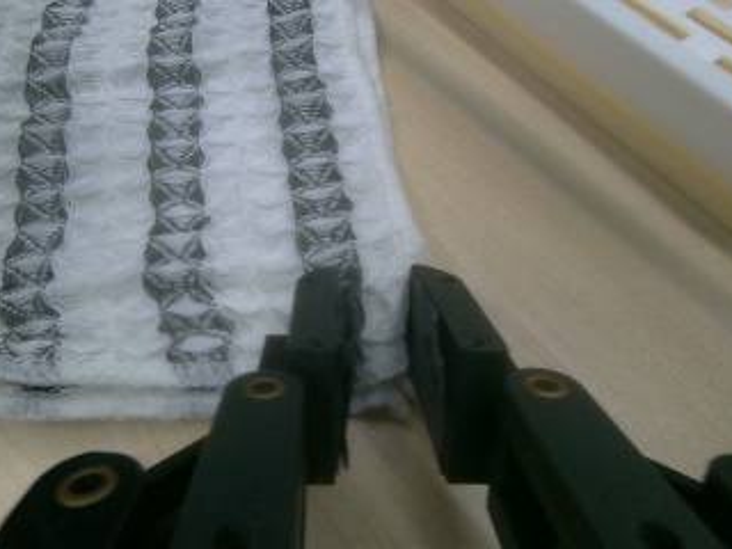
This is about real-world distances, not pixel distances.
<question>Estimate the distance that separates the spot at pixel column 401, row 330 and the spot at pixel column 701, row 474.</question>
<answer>6.5cm</answer>
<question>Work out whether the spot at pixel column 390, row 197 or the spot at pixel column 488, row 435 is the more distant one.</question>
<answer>The spot at pixel column 390, row 197</answer>
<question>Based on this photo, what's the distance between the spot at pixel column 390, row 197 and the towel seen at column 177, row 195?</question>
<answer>4.5cm</answer>
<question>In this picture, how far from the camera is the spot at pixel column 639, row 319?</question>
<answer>11.4cm</answer>
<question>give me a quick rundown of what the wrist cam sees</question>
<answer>A folded, striped cloth with a textured weave lies on a light wood-look surface, filling the upper left. The gripper's two dark fingers come in from the bottom, on either side of the cloth's near right corner. A pale object with slots in its top is partly visible at the upper right.</answer>
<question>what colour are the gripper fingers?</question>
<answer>The gripper fingers are black.</answer>
